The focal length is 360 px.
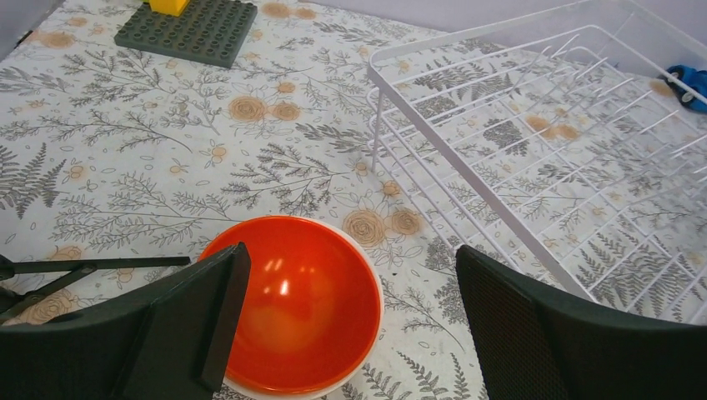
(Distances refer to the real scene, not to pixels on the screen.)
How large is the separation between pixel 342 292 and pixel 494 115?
325 millimetres

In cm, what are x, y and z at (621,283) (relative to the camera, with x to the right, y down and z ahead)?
(25.7, 7.7, 34.2)

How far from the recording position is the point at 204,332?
105 mm

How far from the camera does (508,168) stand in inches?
15.84

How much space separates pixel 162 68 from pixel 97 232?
20.5cm

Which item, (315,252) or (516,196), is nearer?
(315,252)

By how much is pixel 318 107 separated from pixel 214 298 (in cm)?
32.0

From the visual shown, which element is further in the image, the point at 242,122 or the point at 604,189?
the point at 604,189

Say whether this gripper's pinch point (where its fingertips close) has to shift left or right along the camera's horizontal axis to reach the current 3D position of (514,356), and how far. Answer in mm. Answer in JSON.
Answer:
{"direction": "right", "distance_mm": 44}

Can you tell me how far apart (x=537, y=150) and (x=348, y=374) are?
359 millimetres

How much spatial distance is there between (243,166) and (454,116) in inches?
10.08

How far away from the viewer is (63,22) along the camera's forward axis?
0.403m

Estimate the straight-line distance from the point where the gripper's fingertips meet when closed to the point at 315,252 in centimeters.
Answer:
11.0

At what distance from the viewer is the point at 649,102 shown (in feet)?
1.769

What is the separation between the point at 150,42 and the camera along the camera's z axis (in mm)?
396

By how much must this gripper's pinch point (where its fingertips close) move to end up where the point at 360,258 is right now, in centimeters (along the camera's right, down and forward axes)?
(0.6, 1.9, 9.6)

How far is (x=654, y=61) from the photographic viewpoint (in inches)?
22.77

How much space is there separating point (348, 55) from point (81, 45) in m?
0.302

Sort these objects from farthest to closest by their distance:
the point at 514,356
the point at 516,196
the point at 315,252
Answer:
the point at 516,196 > the point at 315,252 > the point at 514,356

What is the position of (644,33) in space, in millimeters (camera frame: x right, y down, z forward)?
(442, -260, 541)

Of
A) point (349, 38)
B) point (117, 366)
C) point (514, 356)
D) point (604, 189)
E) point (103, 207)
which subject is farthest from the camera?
point (349, 38)

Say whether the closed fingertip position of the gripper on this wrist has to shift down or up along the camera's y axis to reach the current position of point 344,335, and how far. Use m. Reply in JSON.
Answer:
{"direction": "down", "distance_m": 0.065}

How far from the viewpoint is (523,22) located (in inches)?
14.20

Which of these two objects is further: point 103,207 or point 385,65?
point 385,65

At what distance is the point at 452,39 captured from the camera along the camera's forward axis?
32.1cm

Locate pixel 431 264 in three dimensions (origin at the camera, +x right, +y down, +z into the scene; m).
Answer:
(0.067, 0.054, 0.317)

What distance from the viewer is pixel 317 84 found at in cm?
42.3
